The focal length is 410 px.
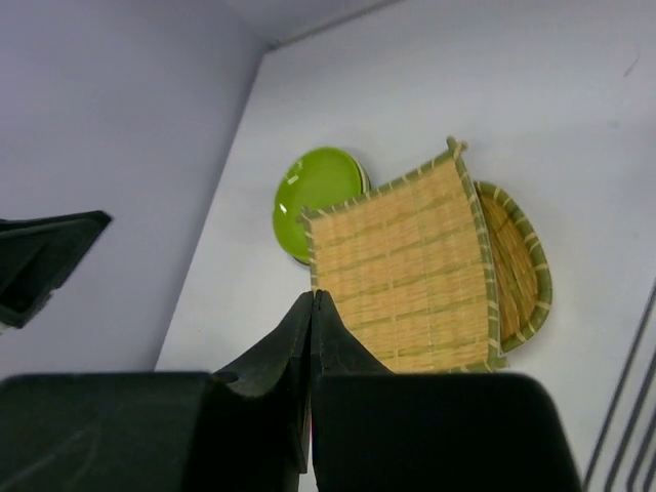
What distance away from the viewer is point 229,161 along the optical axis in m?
0.80

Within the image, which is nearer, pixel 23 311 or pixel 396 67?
pixel 23 311

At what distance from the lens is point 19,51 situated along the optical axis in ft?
1.90

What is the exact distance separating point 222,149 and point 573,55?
62.6 cm

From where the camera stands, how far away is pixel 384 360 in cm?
39.5

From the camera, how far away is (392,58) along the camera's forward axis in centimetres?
57.1

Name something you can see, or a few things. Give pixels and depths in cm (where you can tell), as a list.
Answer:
- green plate (318, 200)
- woven plate (405, 272): 41.6 cm

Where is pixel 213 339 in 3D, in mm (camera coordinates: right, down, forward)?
(-182, 142, 633)

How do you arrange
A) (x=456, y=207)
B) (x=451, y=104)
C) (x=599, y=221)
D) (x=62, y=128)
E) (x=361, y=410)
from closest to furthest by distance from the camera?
(x=361, y=410)
(x=599, y=221)
(x=456, y=207)
(x=451, y=104)
(x=62, y=128)

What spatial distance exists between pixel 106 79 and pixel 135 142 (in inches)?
4.22

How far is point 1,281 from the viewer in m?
0.28

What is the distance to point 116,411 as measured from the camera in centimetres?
3.2

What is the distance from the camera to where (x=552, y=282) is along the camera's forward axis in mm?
335

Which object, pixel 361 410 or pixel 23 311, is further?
pixel 23 311

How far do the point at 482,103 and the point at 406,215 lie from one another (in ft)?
0.51

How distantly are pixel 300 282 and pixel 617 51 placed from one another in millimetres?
414

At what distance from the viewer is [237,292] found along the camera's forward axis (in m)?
0.63

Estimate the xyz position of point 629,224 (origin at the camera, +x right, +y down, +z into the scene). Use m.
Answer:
(0.234, -0.019, 0.312)
